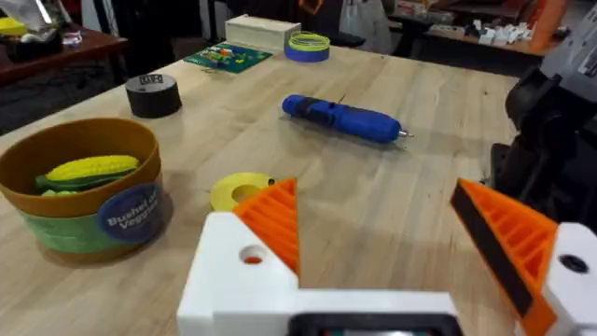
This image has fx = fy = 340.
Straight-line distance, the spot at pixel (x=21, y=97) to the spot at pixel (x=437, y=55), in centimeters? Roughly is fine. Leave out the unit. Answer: 297
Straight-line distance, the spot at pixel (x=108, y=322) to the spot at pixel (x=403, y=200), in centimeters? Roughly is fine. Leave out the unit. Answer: 35
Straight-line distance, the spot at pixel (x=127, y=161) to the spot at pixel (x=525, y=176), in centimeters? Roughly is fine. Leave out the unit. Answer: 46
